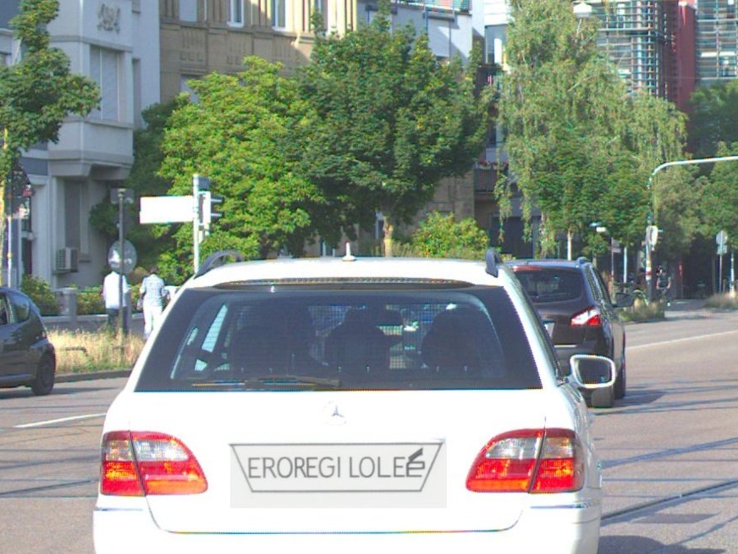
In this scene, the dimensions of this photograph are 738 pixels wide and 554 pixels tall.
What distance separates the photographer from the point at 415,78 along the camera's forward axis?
65.5m

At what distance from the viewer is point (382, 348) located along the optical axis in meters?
9.46

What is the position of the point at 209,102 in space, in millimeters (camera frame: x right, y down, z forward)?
(-4218, -4600, 77205)

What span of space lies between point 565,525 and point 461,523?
334 millimetres

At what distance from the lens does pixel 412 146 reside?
2563 inches

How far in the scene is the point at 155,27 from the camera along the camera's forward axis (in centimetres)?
7453

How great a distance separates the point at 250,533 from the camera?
30.1 feet

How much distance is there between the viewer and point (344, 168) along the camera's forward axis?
66.3m

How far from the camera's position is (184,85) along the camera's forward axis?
7950 centimetres

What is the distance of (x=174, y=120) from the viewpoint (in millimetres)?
78655

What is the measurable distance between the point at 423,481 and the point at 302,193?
6209 centimetres

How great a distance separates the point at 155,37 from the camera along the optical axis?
7460 centimetres

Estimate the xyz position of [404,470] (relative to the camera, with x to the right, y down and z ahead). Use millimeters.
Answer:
(113, 612, 9231)

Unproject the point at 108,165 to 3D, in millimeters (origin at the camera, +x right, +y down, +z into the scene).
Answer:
(-6404, -2713, 71789)

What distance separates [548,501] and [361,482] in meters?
0.61

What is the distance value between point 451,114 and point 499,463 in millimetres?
56110
